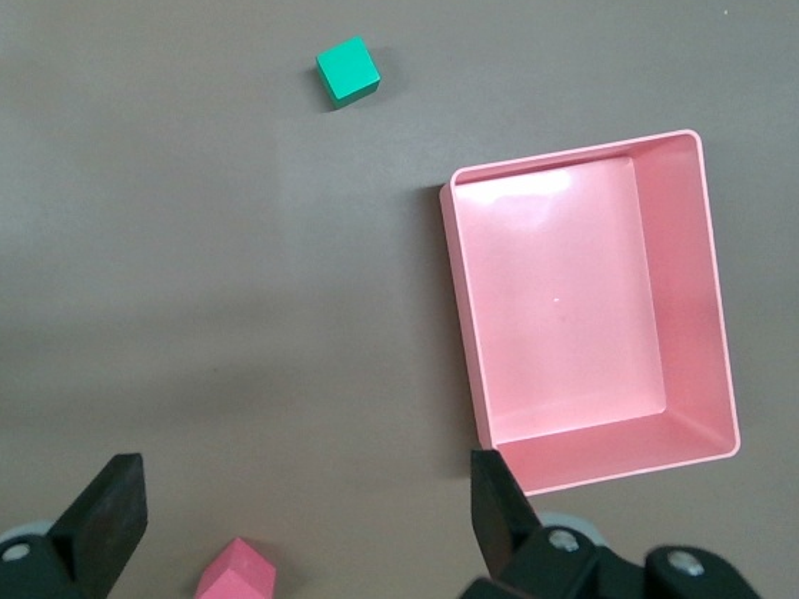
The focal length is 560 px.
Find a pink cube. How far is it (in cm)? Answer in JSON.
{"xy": [237, 573], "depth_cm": 57.3}
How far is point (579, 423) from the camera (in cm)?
63.8
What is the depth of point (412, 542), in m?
0.641
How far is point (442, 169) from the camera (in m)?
0.611
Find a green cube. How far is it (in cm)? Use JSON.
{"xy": [346, 66], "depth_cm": 54.9}
